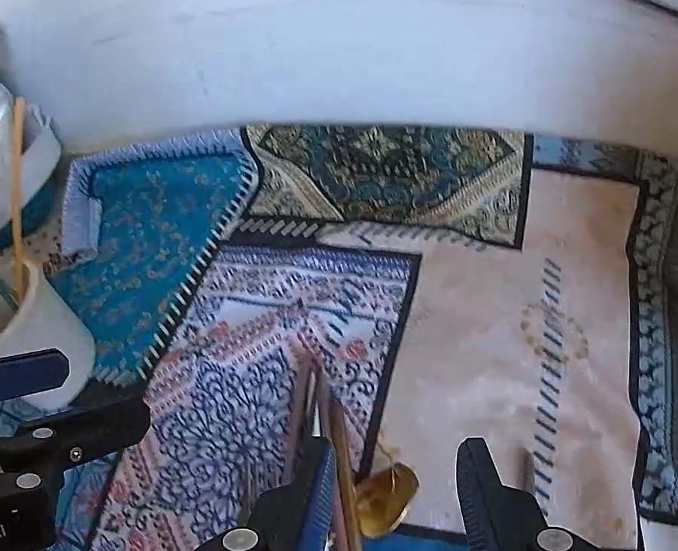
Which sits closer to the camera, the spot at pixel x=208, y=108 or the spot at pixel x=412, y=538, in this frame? The spot at pixel x=412, y=538
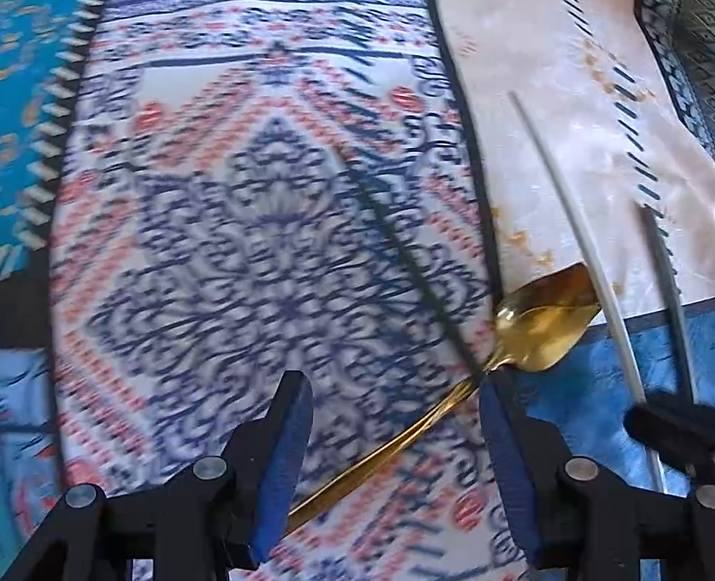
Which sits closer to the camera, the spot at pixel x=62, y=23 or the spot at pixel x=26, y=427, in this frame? The spot at pixel x=26, y=427
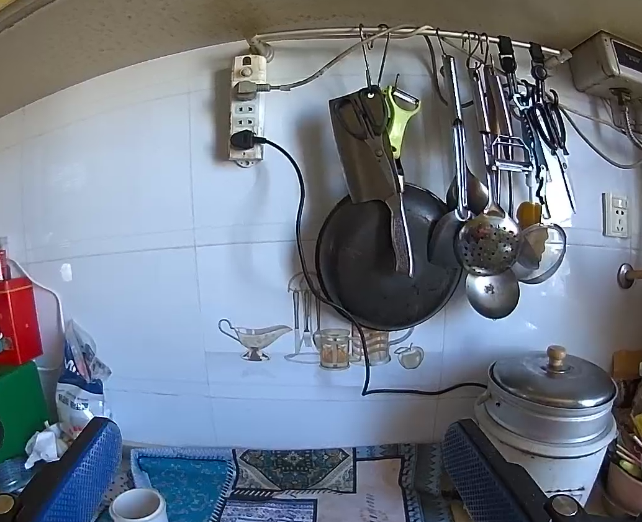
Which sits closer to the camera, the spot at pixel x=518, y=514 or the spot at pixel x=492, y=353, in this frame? The spot at pixel x=518, y=514
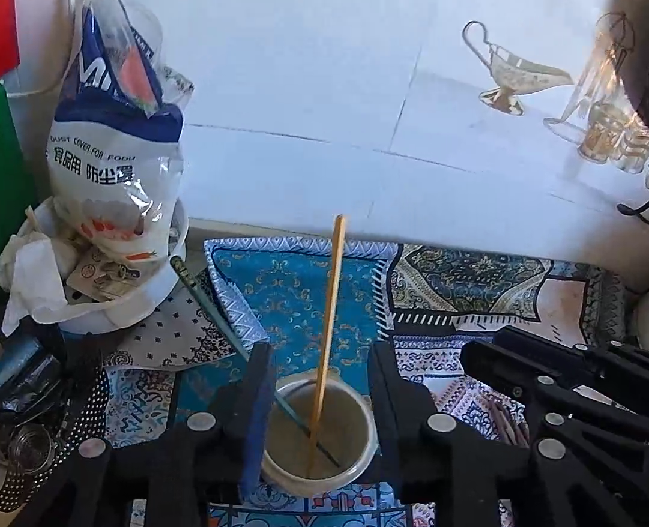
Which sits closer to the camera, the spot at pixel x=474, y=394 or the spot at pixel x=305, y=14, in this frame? The spot at pixel x=305, y=14
